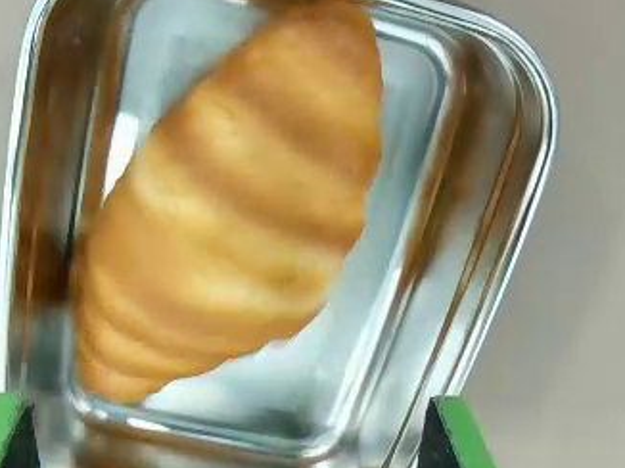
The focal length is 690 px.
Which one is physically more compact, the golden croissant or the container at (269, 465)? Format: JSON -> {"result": "golden croissant"}
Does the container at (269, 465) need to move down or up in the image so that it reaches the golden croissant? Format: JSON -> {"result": "up"}
